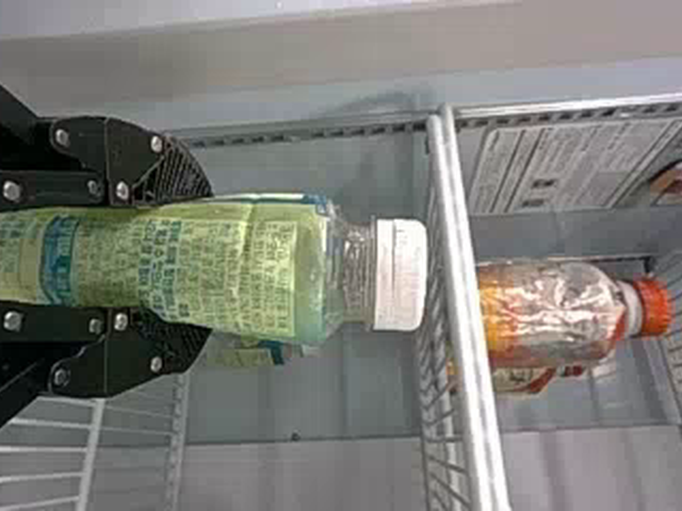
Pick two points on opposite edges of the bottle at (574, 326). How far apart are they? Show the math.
Actual span ~ 6.0 cm
Endpoints: (574, 262), (574, 363)
Span in the image = 363 - 262 = 101 px
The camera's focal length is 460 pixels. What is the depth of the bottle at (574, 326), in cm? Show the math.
Depth = focal length * actual span / span in the image = 460 * 6.0 / 101 = 27.3 cm
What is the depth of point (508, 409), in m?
0.535
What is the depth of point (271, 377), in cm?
56.4
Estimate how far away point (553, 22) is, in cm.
24.4
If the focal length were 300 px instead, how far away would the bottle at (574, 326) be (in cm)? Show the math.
Depth = focal length * actual span / span in the image = 300 * 6.0 / 101 = 17.8 cm
